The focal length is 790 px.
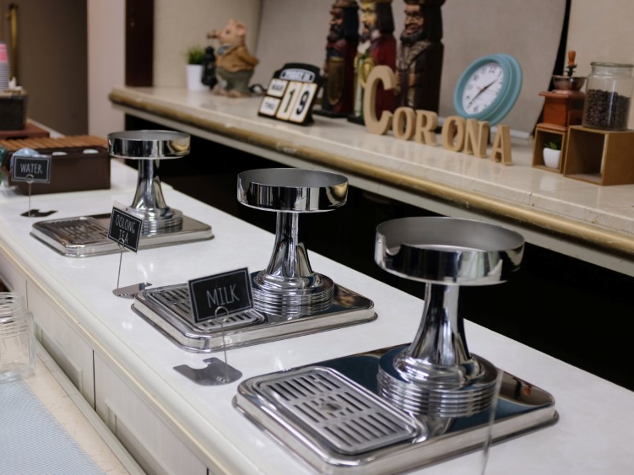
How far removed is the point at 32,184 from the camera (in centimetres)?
209

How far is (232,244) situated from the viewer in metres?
1.72

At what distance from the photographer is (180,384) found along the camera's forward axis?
104cm

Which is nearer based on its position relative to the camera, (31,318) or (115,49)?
(31,318)

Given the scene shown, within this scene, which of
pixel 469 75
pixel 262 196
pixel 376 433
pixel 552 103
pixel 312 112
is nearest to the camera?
pixel 376 433

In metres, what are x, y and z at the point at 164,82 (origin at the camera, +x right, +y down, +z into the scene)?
(-0.87, -0.88, 4.51)

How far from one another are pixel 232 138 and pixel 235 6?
1.59 meters

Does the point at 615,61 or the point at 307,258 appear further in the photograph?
the point at 615,61

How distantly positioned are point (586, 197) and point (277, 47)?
9.29 ft

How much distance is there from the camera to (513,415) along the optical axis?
0.95 metres

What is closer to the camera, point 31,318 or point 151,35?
point 31,318

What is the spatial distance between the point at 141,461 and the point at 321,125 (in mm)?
2186

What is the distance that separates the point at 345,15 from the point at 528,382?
2.51 metres

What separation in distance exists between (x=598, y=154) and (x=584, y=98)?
170mm

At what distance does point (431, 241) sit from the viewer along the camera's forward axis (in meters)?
1.08

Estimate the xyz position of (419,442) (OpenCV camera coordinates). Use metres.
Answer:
(0.11, 0.22, 0.87)

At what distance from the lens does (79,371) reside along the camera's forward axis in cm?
135

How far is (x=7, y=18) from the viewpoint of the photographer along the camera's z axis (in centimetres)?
579

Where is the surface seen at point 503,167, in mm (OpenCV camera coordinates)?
(562, -211, 2391)

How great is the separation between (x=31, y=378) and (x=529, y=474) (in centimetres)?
89

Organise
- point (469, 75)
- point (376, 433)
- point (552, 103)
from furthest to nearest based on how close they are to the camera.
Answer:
1. point (469, 75)
2. point (552, 103)
3. point (376, 433)

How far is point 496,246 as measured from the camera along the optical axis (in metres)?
1.05

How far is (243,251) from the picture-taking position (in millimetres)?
1668
